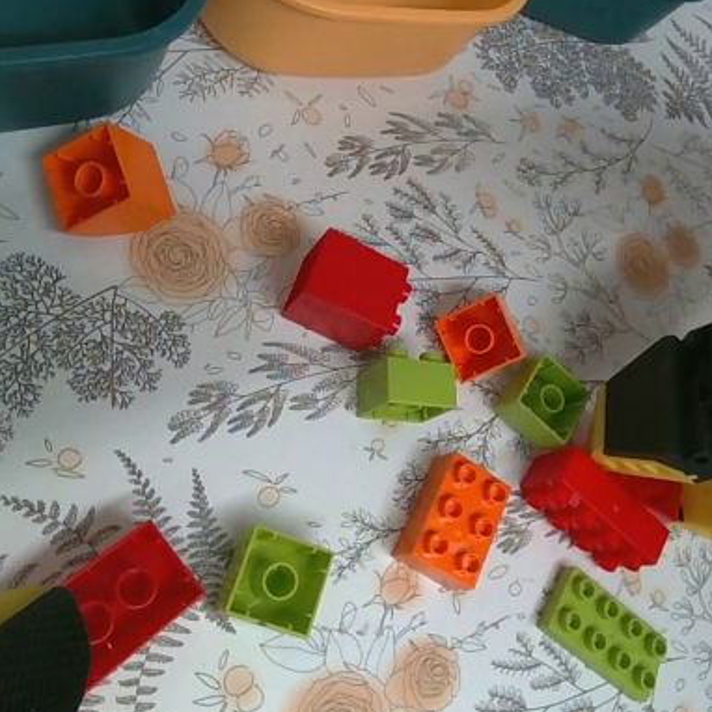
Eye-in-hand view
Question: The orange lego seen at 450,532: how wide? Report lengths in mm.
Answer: I'd estimate 35 millimeters.

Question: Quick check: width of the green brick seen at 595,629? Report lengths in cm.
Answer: 3.3 centimeters, roughly.

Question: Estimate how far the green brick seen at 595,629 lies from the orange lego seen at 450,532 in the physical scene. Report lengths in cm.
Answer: approx 8.9 centimeters

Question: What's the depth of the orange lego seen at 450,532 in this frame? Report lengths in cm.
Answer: Somewhere near 29.5 centimeters.

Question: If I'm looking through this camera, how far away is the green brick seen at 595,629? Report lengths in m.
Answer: About 0.324 meters from the camera.

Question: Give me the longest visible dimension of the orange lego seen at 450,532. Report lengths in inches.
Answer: It's 1.9 inches long.

